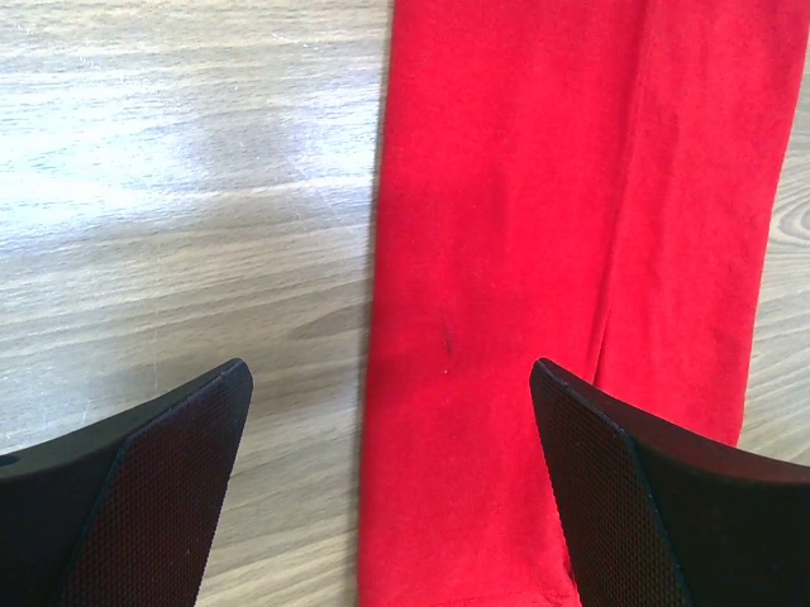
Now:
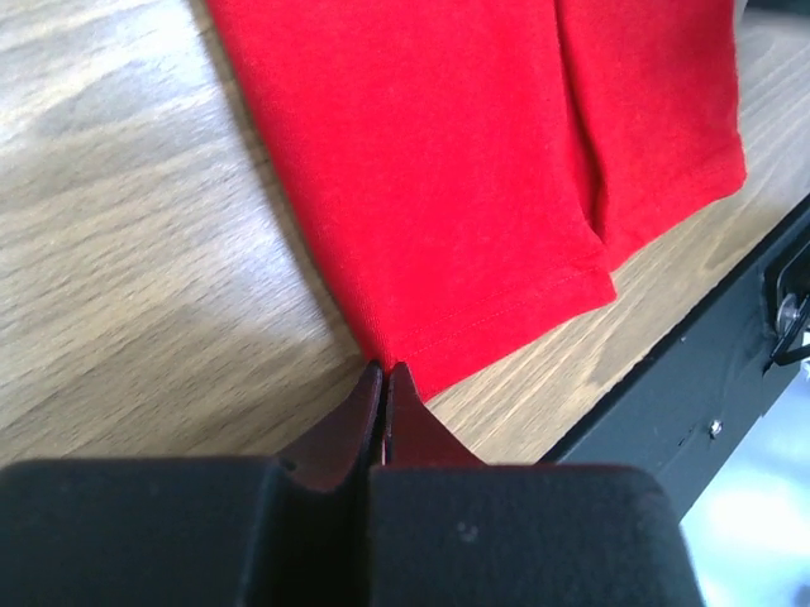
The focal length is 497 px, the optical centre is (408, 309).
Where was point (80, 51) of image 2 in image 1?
[323, 300]
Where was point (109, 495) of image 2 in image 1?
on the gripper
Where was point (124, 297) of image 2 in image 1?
[295, 428]
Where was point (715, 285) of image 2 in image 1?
hidden
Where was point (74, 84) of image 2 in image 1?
[314, 315]
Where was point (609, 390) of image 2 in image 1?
hidden
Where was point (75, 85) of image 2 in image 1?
[314, 316]
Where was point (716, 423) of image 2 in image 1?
out of view
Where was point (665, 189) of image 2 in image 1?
hidden
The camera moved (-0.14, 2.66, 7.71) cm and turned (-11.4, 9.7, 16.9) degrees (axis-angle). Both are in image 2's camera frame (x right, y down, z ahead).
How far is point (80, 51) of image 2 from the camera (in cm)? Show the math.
In image 1: (323, 300)
Lens distortion: small
Corrected for the turn = (323, 300) rotated by (11.4, -9.7, -16.9) degrees = (217, 238)
Disparity in y = 238 - 51 = 187 px
Pixels from centre = 238 - 309 = -71 px
Depth = (focal length * move down - pixels from centre * move ahead) / disparity = (497 * 2.66 - (-71) * 7.71) / 187 = (1322.02 - (-547.41)) / 187 = 1869.43 / 187 = 10.0 cm
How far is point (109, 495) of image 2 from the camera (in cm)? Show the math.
In image 1: it moves with the camera, so can't triangulate
Depth by eye: about 3.2 cm
